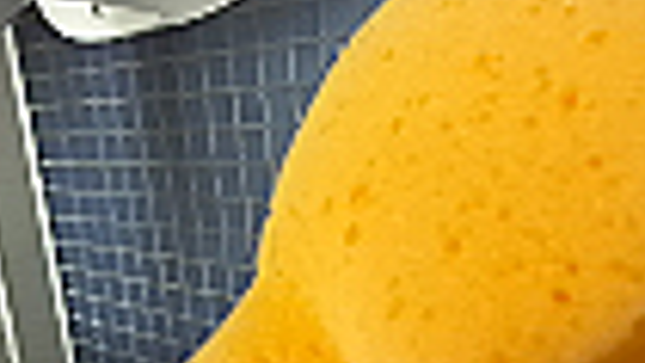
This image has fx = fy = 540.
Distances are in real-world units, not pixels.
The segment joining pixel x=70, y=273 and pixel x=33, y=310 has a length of 0.109 meters.
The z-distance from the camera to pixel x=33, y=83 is 1.037 meters.
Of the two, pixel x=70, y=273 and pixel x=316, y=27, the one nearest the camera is pixel x=316, y=27.
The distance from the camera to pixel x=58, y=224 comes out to 1.086 meters.
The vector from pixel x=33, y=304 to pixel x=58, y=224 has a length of 0.175 meters.
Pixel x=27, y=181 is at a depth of 1.088 meters.
